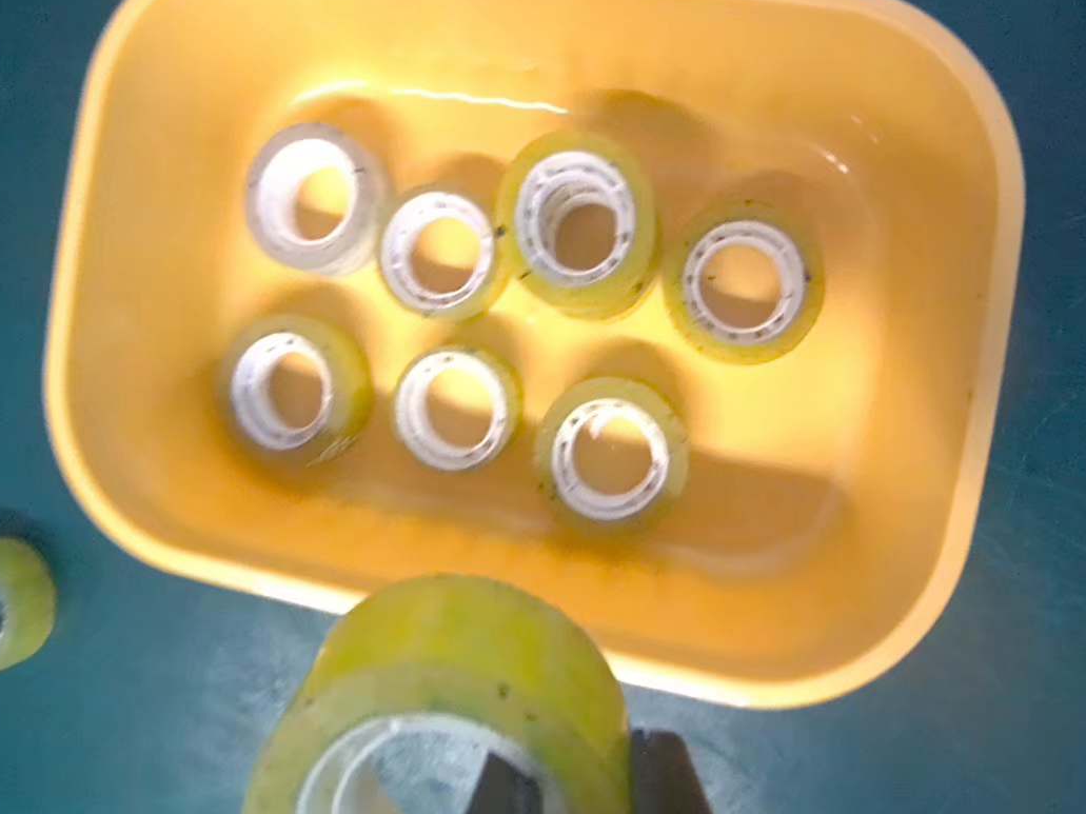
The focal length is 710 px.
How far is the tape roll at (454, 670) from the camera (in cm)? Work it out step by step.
Actual size ≈ 4.5 cm
Edges: (247, 787), (629, 794)
Apparent size = √((629 − 247)² + (794 − 787)²) = 382 px
Distance from the camera = focal length × actual size / apparent size = 710 × 4.5 / 382 = 8.4 cm
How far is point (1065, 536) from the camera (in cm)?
22.7
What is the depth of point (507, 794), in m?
0.08
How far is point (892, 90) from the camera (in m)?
0.19
